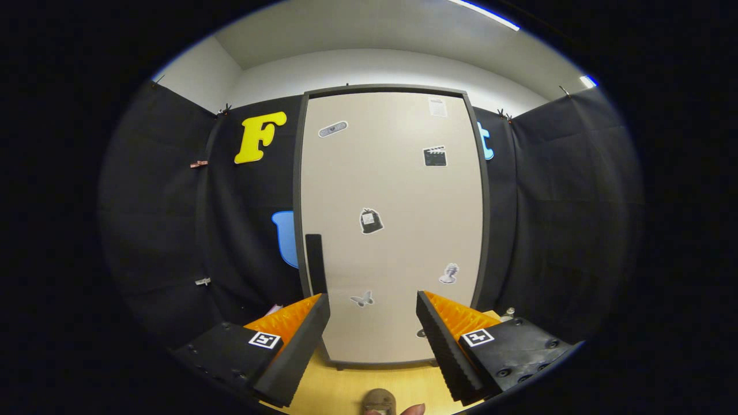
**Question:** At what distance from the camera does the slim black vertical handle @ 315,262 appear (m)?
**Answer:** Depth: 0.286 metres.

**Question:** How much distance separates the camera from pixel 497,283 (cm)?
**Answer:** It's about 97.9 centimetres away.

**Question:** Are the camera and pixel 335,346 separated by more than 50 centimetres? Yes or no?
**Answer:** no

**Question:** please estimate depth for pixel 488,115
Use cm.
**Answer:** It's 96.8 centimetres away.

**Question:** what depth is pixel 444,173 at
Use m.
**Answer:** I'd say 0.276 metres.

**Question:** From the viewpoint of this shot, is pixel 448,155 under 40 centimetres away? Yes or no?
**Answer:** yes

